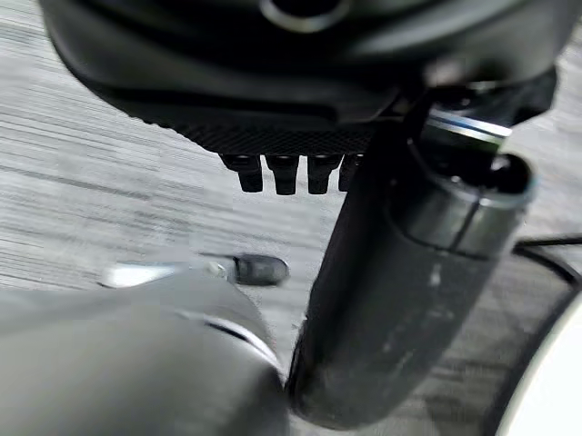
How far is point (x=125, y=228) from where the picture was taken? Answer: 553 millimeters.
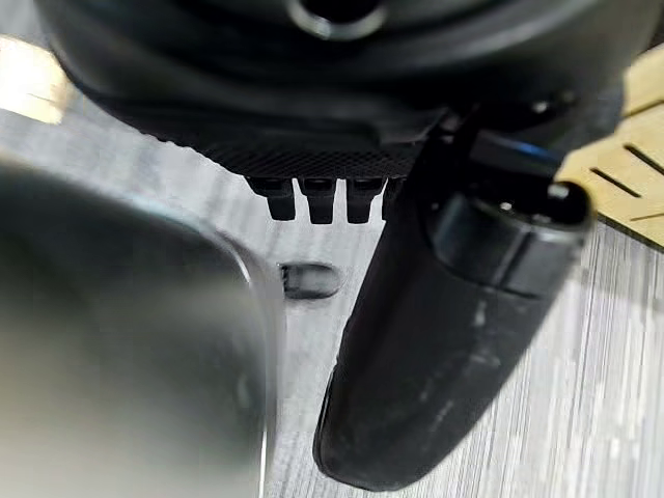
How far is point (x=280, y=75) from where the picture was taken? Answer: 47 millimeters.
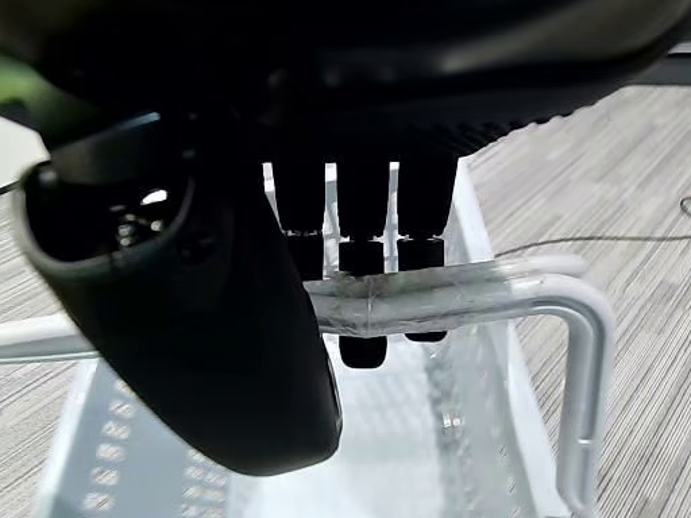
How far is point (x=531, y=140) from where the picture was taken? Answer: 1725 millimeters.
